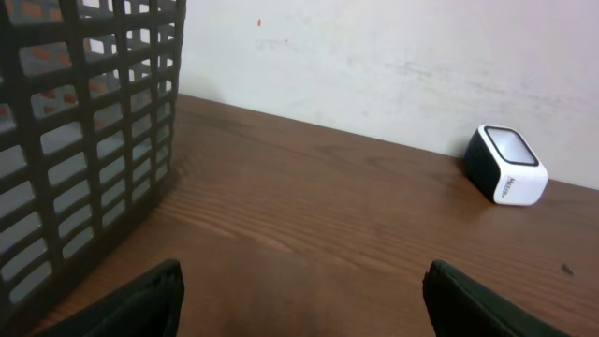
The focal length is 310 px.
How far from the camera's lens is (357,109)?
593 mm

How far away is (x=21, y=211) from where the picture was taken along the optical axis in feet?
0.568

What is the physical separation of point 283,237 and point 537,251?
331mm

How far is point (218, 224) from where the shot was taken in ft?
1.117

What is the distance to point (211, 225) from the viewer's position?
1.111 feet

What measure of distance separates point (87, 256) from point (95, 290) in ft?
0.099

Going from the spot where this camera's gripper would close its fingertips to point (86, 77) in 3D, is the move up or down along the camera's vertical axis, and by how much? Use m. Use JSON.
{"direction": "up", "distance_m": 0.090}

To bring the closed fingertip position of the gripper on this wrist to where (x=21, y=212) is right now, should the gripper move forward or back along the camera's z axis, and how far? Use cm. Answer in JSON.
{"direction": "forward", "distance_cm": 7.8}

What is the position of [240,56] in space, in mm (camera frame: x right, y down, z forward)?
(-117, -213, 575)

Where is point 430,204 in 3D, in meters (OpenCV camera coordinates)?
(0.188, 0.052, 0.442)

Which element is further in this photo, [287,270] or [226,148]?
[226,148]

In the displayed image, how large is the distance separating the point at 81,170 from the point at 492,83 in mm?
609

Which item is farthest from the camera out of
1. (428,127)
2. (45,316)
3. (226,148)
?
(428,127)

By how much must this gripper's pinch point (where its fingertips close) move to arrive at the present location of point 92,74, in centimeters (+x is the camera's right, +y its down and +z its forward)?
(-13.0, -9.3, 9.3)

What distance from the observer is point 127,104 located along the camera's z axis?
0.232 metres

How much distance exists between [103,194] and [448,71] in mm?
546

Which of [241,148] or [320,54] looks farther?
[320,54]

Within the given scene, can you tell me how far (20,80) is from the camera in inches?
5.81

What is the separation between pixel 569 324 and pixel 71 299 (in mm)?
459

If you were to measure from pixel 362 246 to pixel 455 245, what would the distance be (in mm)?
122

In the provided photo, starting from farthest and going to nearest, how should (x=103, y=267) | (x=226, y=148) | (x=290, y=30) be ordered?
1. (x=290, y=30)
2. (x=226, y=148)
3. (x=103, y=267)

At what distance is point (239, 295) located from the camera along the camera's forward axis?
270 millimetres

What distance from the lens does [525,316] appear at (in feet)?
0.200

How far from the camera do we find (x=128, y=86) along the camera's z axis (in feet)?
0.742

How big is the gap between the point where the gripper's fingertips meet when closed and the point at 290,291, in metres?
0.204

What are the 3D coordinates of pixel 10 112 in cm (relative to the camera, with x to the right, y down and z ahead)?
(-14.5, -2.8, 15.0)

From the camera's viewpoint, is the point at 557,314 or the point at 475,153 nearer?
the point at 557,314
